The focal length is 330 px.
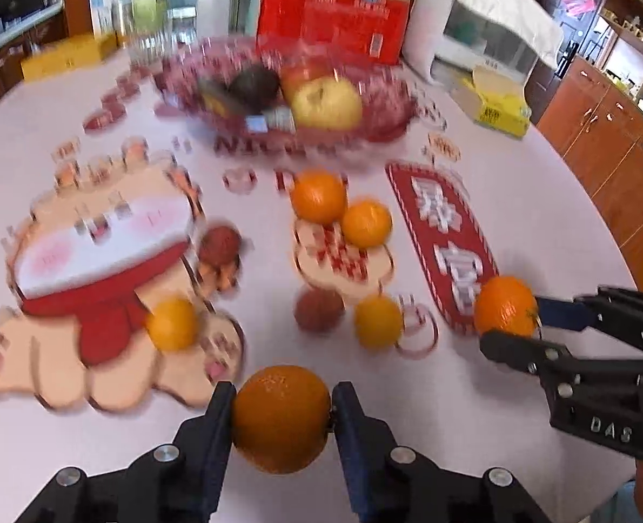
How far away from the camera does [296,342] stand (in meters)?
0.208

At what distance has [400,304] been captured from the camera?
0.804 feet

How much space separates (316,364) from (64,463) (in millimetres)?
174

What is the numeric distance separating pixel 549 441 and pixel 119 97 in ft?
2.024

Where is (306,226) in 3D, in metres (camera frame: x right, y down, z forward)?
(-0.012, -0.028, 0.268)

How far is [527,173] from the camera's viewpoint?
0.464 m

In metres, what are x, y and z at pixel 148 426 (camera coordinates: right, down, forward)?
(-0.098, 0.093, 0.154)

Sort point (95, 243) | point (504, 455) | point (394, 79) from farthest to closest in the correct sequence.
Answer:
point (394, 79) → point (95, 243) → point (504, 455)

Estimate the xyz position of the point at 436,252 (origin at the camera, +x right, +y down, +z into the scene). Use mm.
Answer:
(104, -10, 288)

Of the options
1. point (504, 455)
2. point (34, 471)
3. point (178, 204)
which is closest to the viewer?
point (34, 471)

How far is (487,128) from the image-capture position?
20.55 inches

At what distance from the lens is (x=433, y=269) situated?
275 millimetres

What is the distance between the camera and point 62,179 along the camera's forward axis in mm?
250

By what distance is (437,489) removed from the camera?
56 mm

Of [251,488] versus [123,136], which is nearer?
[251,488]

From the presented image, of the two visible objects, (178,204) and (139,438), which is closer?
(139,438)

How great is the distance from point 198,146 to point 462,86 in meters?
0.500

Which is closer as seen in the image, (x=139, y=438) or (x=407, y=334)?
(x=139, y=438)

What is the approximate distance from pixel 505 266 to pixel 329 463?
0.257 meters

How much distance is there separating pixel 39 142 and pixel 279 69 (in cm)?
32.2

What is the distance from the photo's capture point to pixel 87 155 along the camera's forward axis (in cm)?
27.5

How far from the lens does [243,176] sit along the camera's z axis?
290 millimetres

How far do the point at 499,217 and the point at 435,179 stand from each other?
0.089 m
